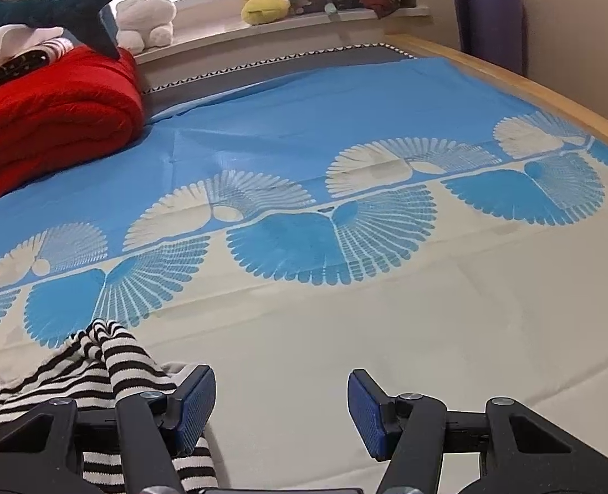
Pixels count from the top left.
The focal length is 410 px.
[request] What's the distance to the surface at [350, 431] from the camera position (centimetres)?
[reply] 28.5 centimetres
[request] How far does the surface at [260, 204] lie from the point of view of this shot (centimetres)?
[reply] 56.7 centimetres
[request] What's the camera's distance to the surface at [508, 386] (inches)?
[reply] 11.4 inches
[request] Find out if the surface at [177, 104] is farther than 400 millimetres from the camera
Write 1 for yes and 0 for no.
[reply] 1
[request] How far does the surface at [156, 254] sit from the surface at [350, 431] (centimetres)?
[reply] 34.7 centimetres
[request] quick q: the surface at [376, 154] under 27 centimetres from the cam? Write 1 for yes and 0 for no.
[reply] 0
